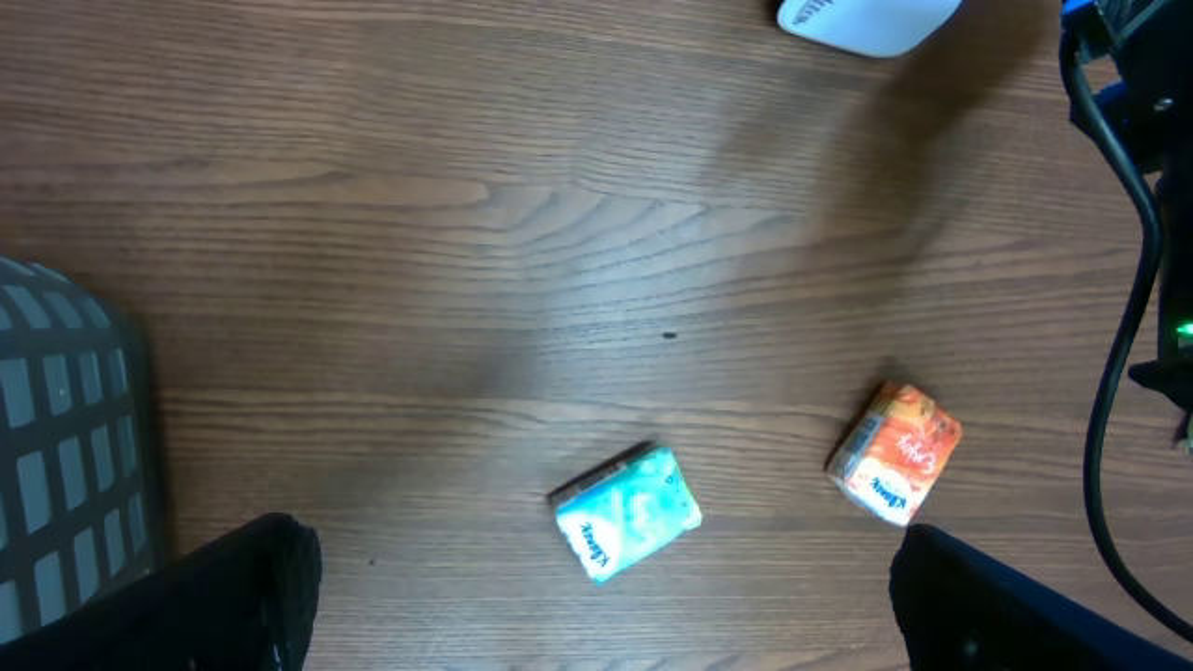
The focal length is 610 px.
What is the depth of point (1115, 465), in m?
0.43
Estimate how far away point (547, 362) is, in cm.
35.8
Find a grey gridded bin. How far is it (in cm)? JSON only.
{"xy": [81, 483], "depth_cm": 23.3}
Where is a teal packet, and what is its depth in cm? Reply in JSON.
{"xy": [627, 509], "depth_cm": 34.1}
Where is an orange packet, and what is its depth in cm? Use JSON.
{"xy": [891, 455], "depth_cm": 36.7}
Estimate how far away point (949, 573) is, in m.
0.08
